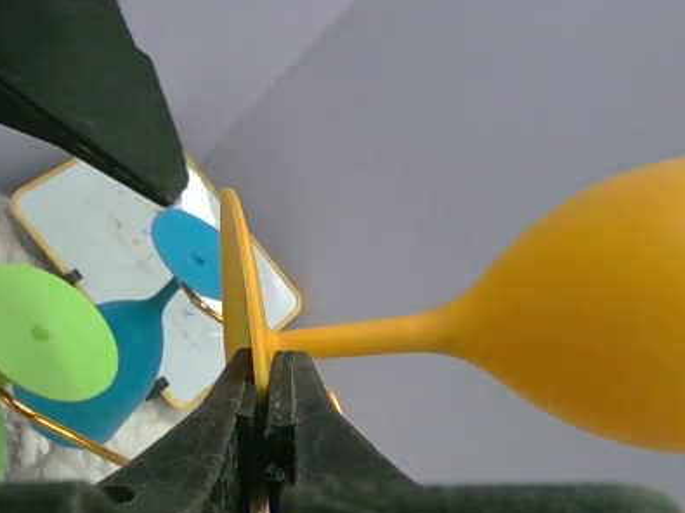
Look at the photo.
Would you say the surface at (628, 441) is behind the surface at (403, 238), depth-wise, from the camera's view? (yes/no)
No.
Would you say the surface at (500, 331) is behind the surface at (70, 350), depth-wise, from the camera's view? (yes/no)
No.
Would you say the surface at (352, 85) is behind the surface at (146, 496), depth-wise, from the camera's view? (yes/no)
Yes.
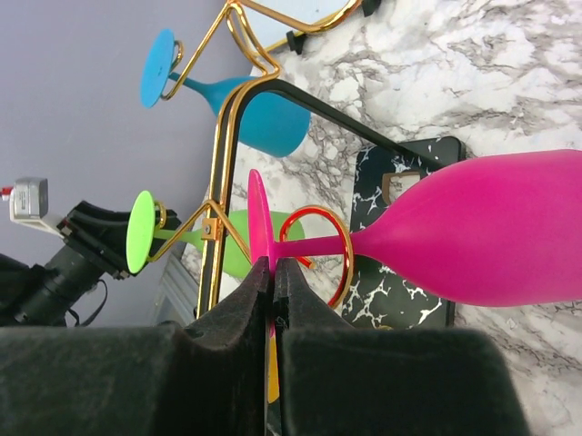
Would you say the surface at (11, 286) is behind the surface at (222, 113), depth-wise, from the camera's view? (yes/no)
Yes.
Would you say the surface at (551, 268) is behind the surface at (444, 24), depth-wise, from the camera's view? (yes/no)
No.
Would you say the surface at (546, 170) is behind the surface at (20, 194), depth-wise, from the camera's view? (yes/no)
No.
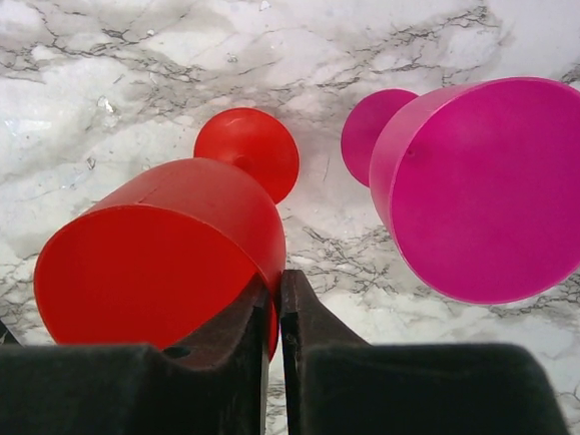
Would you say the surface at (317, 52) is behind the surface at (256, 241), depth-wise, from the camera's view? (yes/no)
Yes.
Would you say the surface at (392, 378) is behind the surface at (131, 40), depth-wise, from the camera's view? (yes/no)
No.
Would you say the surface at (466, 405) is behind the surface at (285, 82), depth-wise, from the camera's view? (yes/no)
No.
